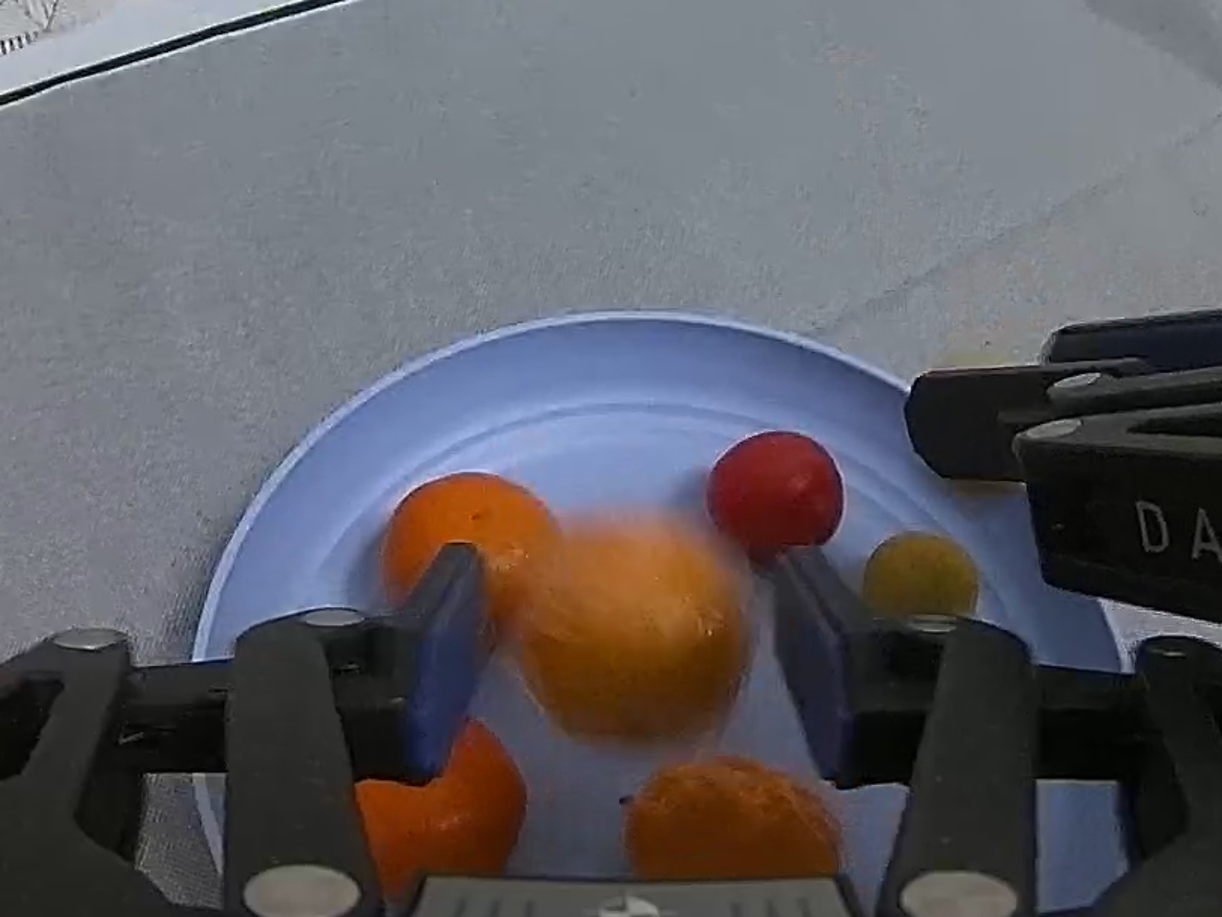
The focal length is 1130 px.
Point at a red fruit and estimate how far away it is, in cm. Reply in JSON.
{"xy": [771, 486], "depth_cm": 25.5}
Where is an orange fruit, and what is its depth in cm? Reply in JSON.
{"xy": [454, 824], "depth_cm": 19.1}
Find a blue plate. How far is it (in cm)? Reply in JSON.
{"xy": [604, 411], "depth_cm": 28.2}
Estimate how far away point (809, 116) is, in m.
0.393
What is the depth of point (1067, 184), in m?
0.392
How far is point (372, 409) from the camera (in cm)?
25.4
